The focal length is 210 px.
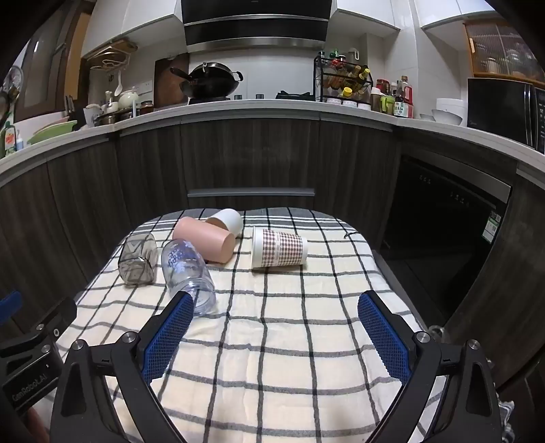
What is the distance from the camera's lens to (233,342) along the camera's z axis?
232mm

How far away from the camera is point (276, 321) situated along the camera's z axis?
0.873ft

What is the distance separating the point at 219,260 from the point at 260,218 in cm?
20.6

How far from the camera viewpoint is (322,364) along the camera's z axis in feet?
0.68

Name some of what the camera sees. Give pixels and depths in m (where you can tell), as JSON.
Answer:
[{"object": "checked paper cup", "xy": [278, 252], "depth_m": 0.337}, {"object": "grey square glass", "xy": [138, 261]}, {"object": "small white cup", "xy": [228, 220], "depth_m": 0.400}, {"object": "dark appliance", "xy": [443, 239], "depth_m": 0.562}, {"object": "checked cloth", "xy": [273, 341], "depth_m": 0.238}, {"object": "pink cup", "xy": [204, 240], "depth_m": 0.346}]

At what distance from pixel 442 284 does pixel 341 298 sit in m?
0.55

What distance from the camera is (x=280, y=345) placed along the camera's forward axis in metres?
0.23

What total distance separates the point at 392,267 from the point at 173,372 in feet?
3.28

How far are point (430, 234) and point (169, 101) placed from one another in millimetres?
1641

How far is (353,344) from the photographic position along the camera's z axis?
22.8cm

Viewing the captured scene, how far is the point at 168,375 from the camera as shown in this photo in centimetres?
17.8

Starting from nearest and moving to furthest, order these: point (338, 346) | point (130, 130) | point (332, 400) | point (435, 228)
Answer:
point (332, 400) < point (338, 346) < point (435, 228) < point (130, 130)

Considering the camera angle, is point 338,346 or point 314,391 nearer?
point 314,391

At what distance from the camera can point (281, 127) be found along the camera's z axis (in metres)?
0.77

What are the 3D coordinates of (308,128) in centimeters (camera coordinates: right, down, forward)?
(13.2, -42.9, 77.3)

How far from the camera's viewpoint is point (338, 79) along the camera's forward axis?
0.96 metres

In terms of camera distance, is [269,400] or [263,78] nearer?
[269,400]

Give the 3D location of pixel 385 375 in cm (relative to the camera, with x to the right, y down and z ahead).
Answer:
(12.9, 16.6, 18.0)
